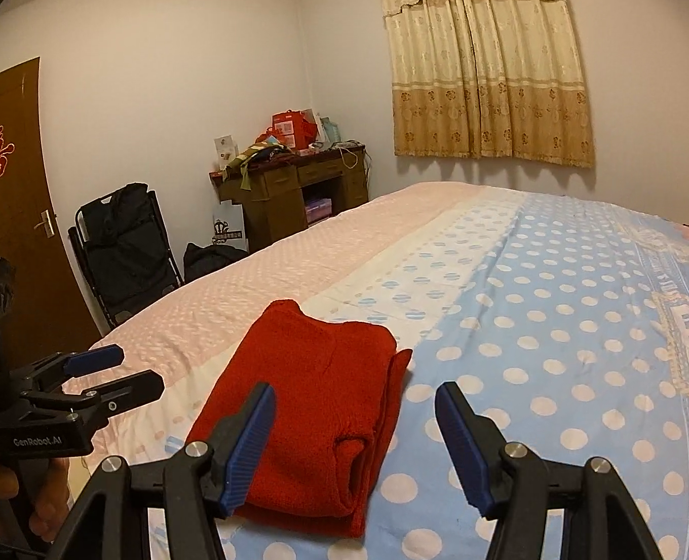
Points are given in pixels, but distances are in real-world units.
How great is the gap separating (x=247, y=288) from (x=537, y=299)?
537 mm

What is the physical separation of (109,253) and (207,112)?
4.007ft

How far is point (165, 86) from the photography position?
1.591 metres

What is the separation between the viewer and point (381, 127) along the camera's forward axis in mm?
2411

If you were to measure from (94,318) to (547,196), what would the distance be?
2537mm

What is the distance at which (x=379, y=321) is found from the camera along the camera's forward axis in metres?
0.460

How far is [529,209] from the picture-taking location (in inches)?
34.96

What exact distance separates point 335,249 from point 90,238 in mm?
1590

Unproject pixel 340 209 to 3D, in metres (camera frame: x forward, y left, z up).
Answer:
(2.489, 0.036, 0.571)

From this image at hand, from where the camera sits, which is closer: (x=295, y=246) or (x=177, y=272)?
(x=295, y=246)

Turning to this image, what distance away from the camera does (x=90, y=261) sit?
136.2 cm

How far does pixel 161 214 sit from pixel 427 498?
2.167 meters

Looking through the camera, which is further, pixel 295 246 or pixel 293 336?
pixel 295 246

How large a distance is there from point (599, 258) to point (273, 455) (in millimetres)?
742

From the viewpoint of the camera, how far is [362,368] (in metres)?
0.275

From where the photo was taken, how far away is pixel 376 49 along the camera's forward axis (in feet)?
6.852

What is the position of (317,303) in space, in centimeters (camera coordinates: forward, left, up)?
(52.6, 4.5, -4.0)

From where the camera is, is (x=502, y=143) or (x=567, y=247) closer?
(x=567, y=247)

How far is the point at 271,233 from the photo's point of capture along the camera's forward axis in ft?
6.304

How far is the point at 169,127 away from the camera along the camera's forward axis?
1711 millimetres

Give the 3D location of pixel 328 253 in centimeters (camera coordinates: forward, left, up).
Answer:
(72.1, 3.7, 6.2)

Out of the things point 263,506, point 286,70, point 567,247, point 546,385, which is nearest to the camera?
point 263,506

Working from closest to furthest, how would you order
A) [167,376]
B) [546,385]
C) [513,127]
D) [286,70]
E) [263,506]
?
[263,506] → [546,385] → [167,376] → [513,127] → [286,70]
